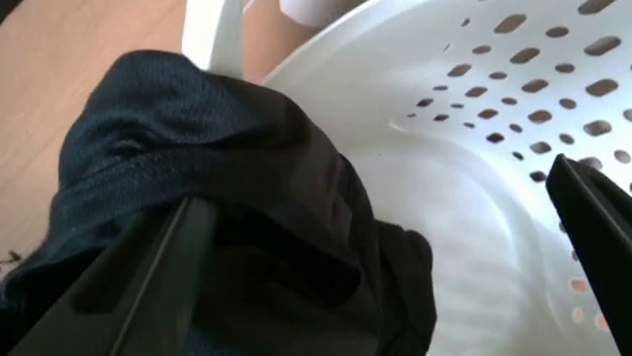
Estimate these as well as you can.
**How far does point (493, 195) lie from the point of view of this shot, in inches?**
Estimated at 19.1 inches.

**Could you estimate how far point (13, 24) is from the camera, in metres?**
Around 0.452 metres.

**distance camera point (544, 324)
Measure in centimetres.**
About 45.5 centimetres.

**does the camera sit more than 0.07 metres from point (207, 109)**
yes

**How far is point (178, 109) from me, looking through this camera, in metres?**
I'd say 0.132 metres.

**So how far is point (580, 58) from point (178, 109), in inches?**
About 10.5 inches, straight-line.

